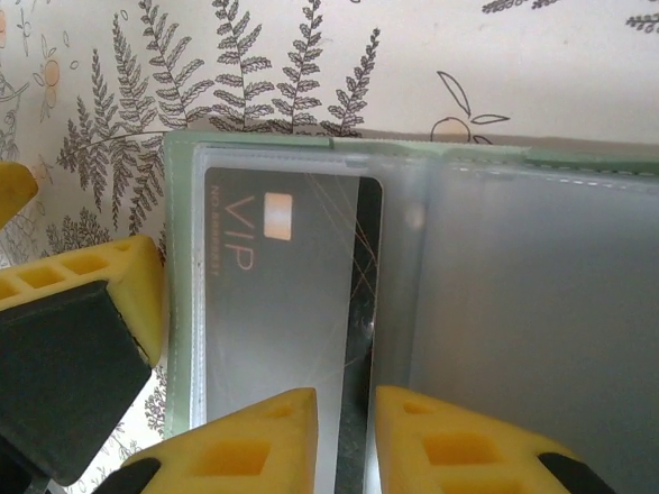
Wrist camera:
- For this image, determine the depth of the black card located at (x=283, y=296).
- The black card located at (x=283, y=296) is at a depth of 12.2 centimetres.
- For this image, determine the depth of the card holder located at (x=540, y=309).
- The card holder located at (x=540, y=309) is at a depth of 8.4 centimetres.
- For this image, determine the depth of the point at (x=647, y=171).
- The point at (x=647, y=171) is at a depth of 7.2 centimetres.
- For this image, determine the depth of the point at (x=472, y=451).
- The point at (x=472, y=451) is at a depth of 7.1 centimetres.
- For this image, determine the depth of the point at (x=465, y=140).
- The point at (x=465, y=140) is at a depth of 9.0 centimetres.
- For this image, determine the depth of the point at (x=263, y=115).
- The point at (x=263, y=115) is at a depth of 12.1 centimetres.
